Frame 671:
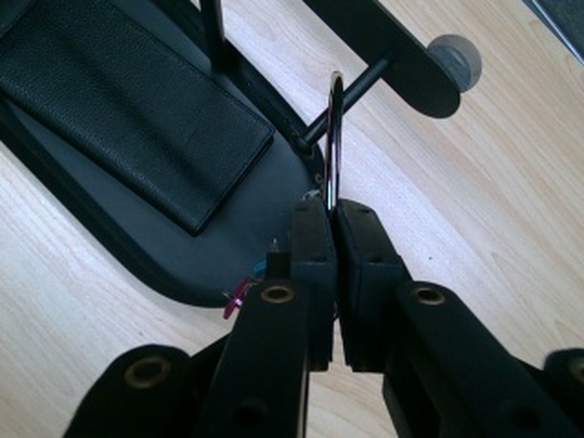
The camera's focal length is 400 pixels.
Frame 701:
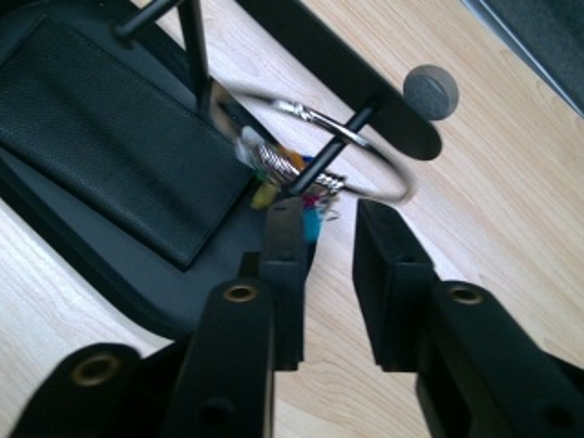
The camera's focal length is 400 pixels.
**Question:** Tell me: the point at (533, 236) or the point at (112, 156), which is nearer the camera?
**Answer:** the point at (112, 156)

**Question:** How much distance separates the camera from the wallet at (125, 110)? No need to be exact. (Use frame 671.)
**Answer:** 0.27m

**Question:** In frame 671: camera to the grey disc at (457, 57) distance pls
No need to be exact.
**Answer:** 0.32m

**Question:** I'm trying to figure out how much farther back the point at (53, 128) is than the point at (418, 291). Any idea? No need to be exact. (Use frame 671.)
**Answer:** 0.20m

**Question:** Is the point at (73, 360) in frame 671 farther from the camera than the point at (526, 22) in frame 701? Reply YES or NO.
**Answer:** NO

